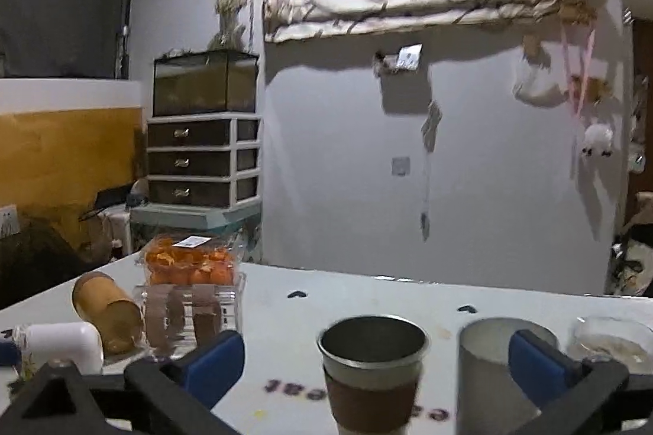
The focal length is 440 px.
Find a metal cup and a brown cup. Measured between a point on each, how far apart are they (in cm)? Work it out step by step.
Metal cup: at (494, 406), depth: about 27.7 cm
Brown cup: at (369, 409), depth: about 29.7 cm
Difference across the image: about 8.6 cm
Depth difference = 29.7 - 27.7 = 2.0 cm
Distance = sqrt(difference across the image^2 + depth difference^2) = sqrt(8.6^2 + 2.0^2) = 8.8 cm
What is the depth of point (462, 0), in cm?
110.9
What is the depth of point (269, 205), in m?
1.435
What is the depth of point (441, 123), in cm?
124.3
